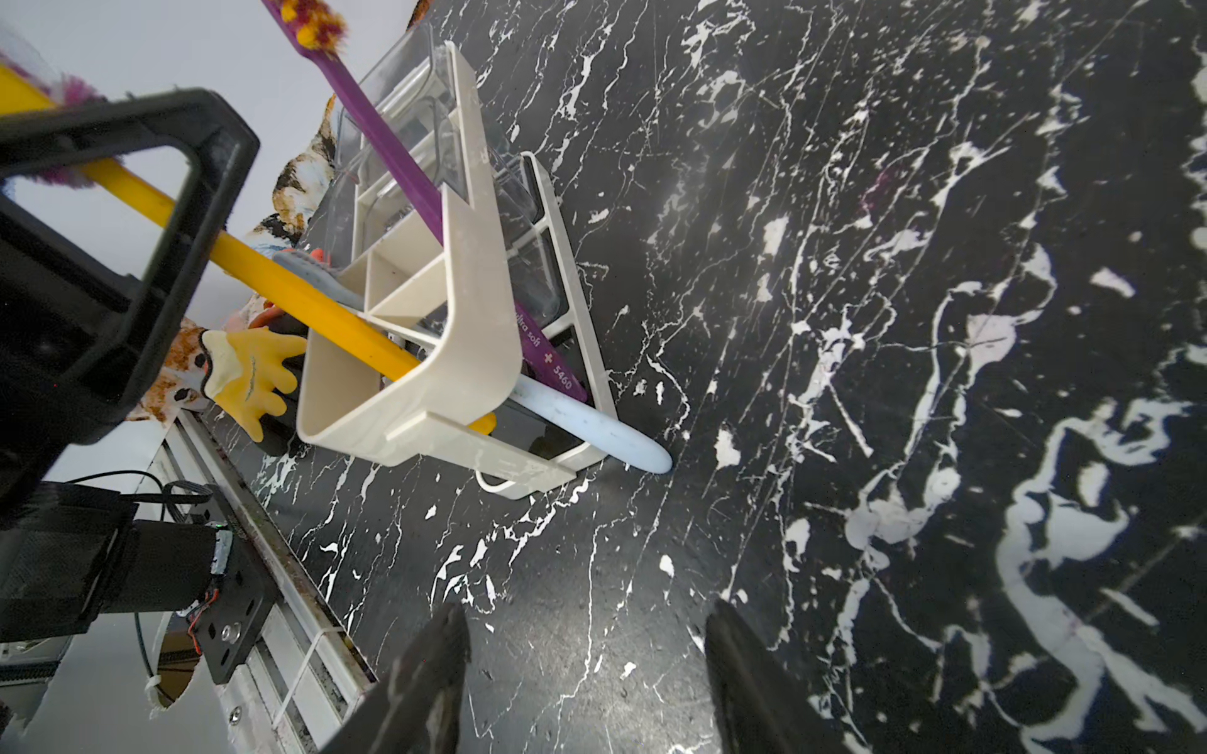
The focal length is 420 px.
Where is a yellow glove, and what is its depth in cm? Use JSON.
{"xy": [249, 372], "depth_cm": 42.2}
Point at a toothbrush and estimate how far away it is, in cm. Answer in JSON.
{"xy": [312, 24], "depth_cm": 11.3}
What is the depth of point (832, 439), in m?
0.165
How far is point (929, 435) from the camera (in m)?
0.150
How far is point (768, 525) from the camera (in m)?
0.166
